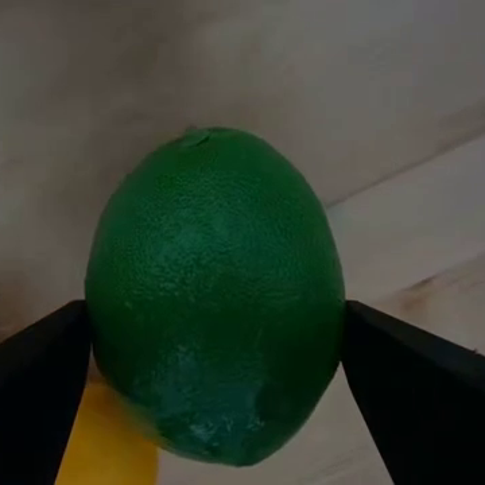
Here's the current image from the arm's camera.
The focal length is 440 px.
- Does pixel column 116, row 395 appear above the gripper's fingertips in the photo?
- no
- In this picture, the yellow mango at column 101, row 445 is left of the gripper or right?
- left
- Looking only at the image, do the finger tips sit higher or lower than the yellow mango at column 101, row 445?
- higher
